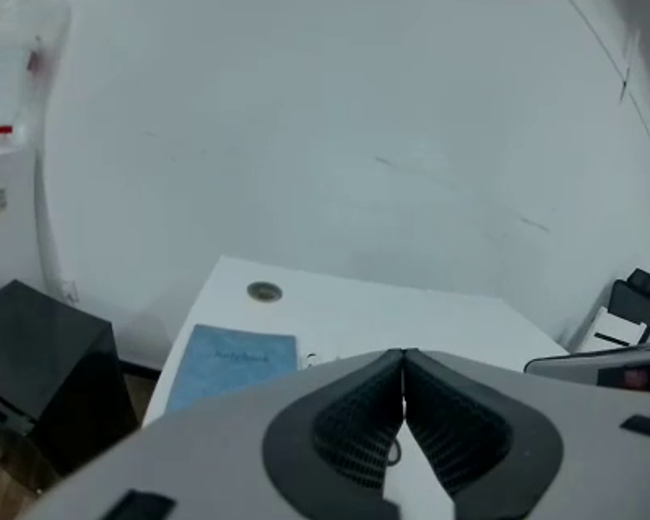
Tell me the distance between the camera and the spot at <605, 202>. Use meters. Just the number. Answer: 0.827
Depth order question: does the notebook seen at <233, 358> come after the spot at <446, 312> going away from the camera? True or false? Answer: false
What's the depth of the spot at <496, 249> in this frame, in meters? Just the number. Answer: 0.873
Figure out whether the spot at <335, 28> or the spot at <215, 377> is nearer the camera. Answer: spot at <215, 377>
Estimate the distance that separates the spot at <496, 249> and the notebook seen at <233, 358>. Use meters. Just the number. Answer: 1.019
